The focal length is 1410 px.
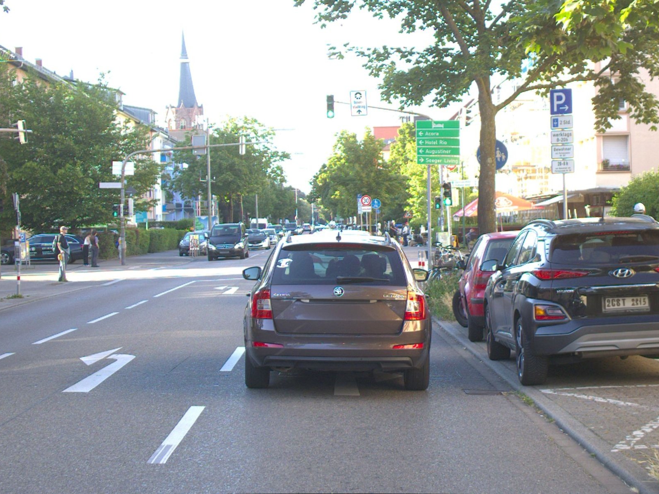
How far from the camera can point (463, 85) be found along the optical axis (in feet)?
79.1

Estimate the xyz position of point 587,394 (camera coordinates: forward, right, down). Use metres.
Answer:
(12.75, 2.33, 1.32)

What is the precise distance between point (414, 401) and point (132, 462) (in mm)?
3981

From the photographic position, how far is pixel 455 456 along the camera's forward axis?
9.49 metres

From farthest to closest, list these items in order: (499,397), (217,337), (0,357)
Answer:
(217,337)
(0,357)
(499,397)

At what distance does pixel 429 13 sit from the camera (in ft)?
86.1

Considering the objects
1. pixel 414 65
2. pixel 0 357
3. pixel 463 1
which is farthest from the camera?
pixel 414 65

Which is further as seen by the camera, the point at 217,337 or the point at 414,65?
the point at 414,65

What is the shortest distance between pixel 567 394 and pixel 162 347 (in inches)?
257

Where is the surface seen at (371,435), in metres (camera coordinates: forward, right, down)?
(10.37, 0.31, 1.38)

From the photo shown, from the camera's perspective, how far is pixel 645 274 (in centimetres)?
1296

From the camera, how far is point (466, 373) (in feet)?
49.2

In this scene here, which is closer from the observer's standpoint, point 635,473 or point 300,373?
point 635,473

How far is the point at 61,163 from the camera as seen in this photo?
73079mm

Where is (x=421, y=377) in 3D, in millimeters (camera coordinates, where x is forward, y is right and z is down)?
(12713, 829, 1166)

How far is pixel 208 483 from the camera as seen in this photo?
333 inches

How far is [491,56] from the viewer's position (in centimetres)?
2244

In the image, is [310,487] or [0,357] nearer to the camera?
[310,487]

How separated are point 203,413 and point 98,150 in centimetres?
6358

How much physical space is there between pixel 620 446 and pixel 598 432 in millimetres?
692

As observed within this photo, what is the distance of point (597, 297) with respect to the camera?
12.9 meters

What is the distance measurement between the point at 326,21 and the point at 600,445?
16.1 meters

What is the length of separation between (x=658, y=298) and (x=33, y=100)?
6600 centimetres
